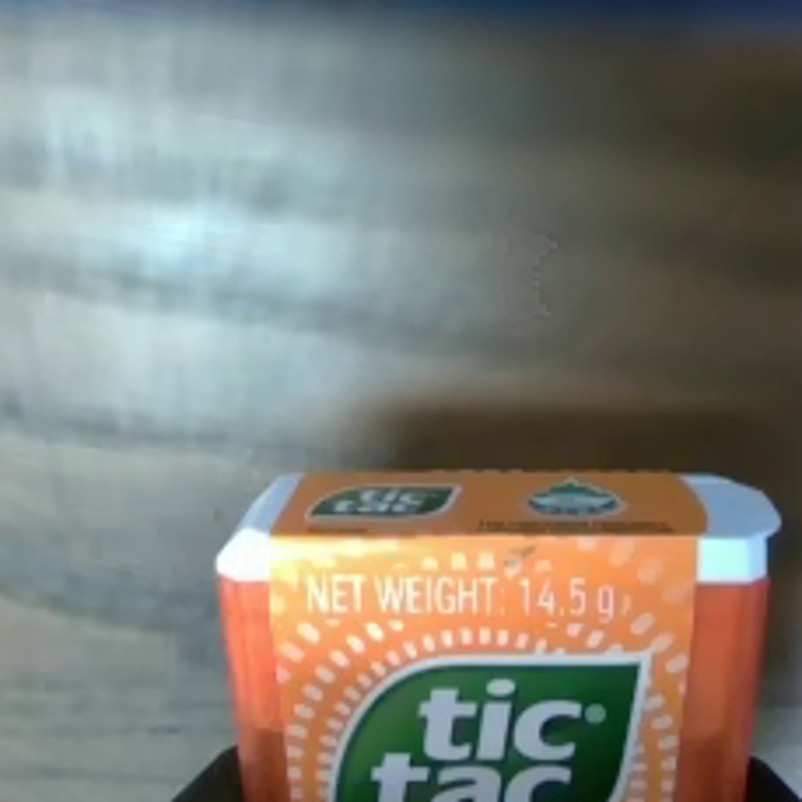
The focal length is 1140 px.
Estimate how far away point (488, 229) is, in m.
0.109
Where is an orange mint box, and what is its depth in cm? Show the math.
Position in the image: (488, 621)
Endpoints: (243, 754), (747, 754)
Apparent span = 747 - 243 = 504 px
True span ≈ 3.5 cm
Depth = focal length * true span / apparent span = 1140 * 3.5 / 504 = 7.9 cm
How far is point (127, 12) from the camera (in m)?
0.106
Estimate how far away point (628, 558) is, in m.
0.076
